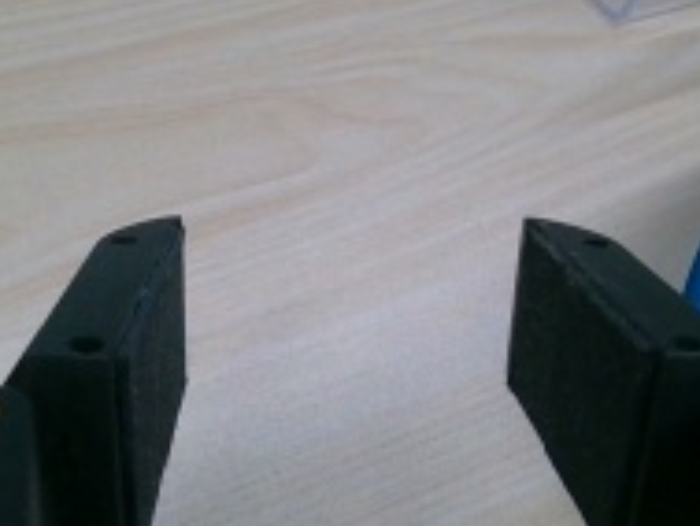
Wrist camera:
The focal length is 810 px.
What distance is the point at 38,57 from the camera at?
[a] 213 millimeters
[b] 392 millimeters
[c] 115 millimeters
a
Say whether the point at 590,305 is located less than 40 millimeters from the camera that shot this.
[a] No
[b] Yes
a
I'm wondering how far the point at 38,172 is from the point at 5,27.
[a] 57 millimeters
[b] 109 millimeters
a
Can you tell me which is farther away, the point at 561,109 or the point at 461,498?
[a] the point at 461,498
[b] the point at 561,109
b
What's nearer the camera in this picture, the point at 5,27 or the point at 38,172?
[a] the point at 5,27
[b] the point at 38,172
b
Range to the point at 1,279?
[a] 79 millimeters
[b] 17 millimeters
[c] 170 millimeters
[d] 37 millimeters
c
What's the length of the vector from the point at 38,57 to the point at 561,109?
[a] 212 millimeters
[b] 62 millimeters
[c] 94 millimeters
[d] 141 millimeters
d
